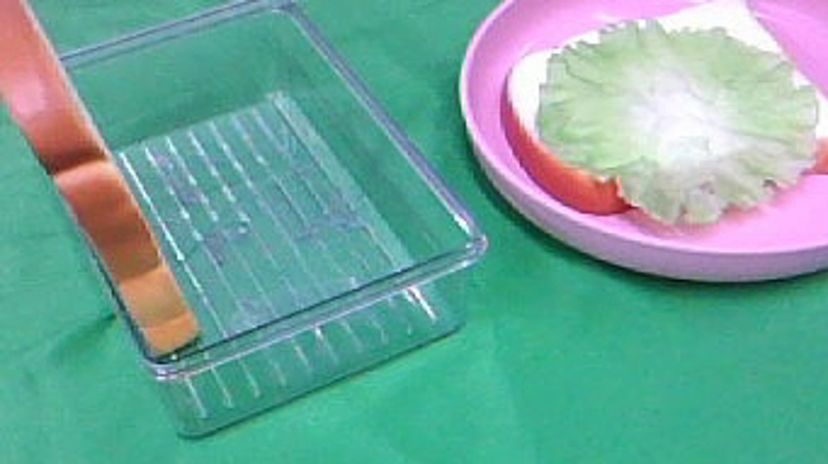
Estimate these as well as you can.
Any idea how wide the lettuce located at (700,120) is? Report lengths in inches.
4.5 inches
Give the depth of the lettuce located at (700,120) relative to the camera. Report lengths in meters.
0.507 meters
